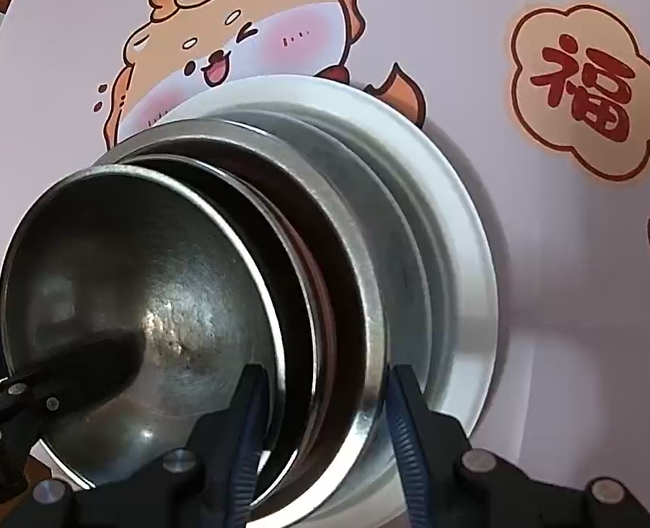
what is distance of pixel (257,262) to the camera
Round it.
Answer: ~4 in
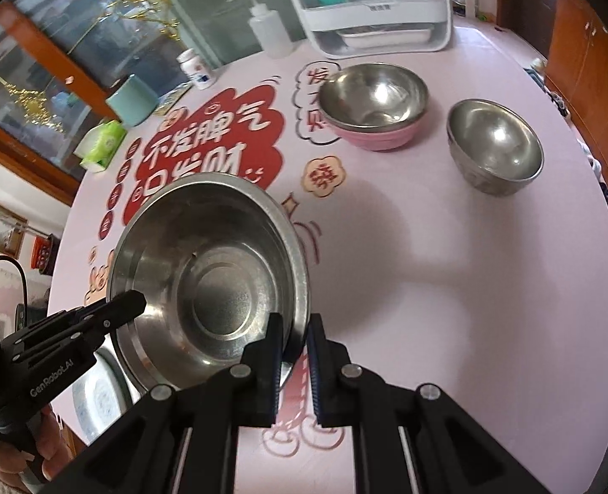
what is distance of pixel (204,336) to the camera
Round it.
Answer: ~7 in
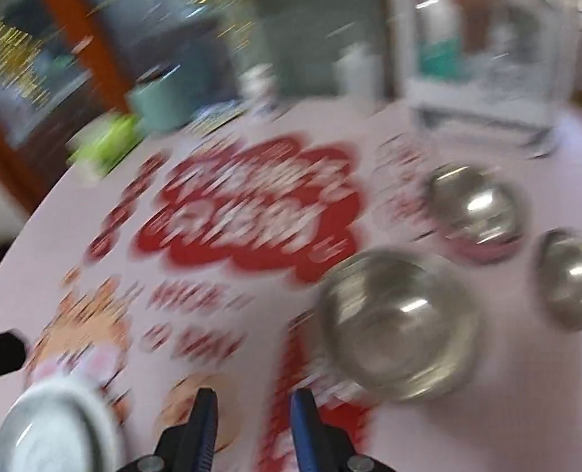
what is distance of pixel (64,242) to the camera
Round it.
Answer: ~21 in
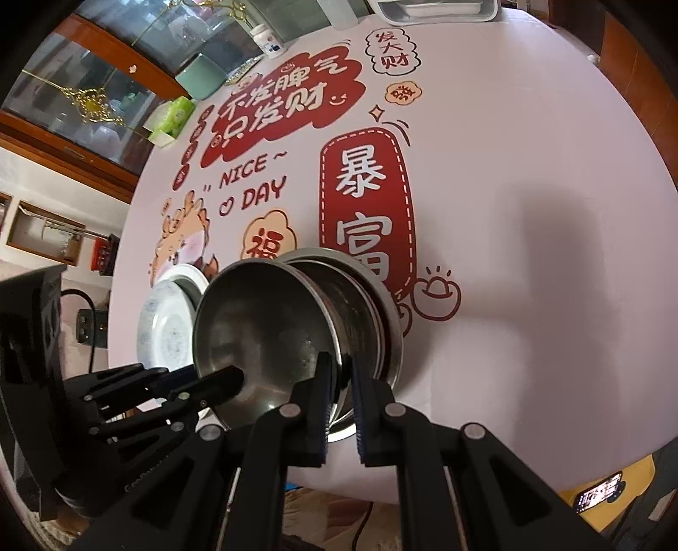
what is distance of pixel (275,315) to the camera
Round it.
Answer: ~6 in
